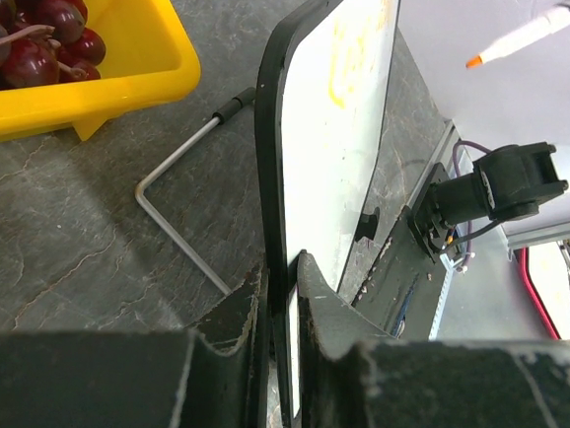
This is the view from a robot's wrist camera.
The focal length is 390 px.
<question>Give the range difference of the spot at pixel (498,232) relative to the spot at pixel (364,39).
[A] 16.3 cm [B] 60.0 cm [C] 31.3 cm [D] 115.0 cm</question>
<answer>[B]</answer>
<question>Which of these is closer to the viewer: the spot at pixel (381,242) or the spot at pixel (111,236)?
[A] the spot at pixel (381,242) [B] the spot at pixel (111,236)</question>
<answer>[B]</answer>
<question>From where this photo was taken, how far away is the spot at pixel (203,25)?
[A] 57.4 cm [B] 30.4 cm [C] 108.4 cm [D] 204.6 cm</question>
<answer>[B]</answer>
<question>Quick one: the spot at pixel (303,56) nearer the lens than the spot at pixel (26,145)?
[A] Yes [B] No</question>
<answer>[A]</answer>
